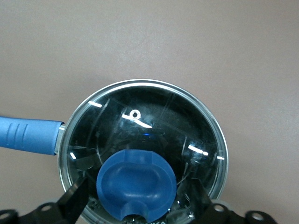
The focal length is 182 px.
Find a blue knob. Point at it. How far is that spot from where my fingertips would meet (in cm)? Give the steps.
Where the fingertips would meet: pixel (139, 182), depth ~ 16.4 cm
Blue knob: pixel (136, 183), depth ~ 13.9 cm
Forward = object depth - fingertip depth = 13.9 - 16.4 = -2.5 cm
Right of the fingertips ~ -0.1 cm
Down from the fingertips ~ -0.9 cm
Total distance = sqrt(forward**2 + right**2 + down**2) = sqrt((-2.5)**2 + (-0.1)**2 + (-0.9)**2) = 2.7 cm
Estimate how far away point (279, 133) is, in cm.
26.3
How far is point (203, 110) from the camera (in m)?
0.174
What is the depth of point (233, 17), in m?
0.250
